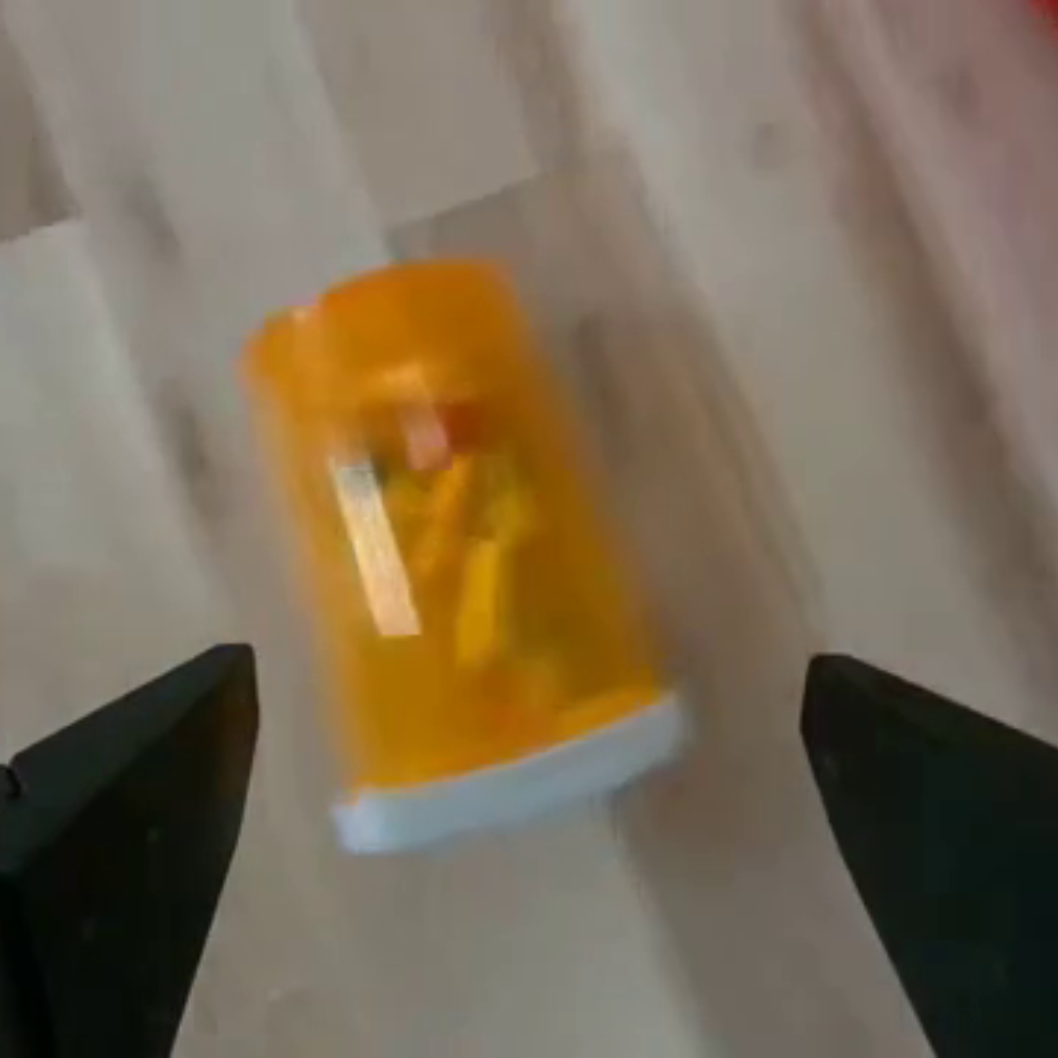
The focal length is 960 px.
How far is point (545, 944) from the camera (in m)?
0.14
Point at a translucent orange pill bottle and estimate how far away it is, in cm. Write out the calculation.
Position in the image: (454, 559)
Opposite edges: (346, 279), (526, 817)
Size in the image = √((526 − 346)² + (817 − 279)²) = 567 px
Actual size ≈ 7.9 cm
Distance = focal length × actual size ÷ size in the image = 960 × 7.9 ÷ 567 = 13.4 cm
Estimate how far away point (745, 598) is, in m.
0.15
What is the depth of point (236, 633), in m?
0.15
